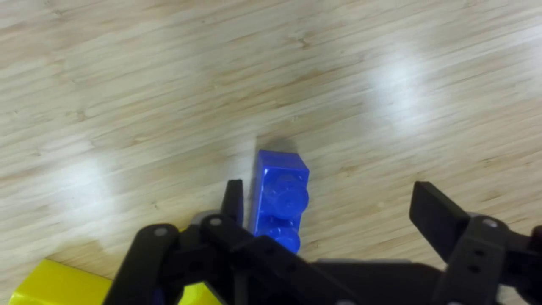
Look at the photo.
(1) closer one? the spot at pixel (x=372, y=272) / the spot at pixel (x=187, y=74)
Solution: spot at pixel (x=372, y=272)
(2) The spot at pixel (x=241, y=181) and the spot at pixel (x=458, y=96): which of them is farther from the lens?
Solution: spot at pixel (x=458, y=96)
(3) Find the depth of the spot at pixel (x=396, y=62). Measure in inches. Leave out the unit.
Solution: 9.0
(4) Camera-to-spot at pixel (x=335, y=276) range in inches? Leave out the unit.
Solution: 3.4
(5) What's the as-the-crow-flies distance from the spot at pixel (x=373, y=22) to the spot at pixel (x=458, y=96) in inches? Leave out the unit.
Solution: 3.5
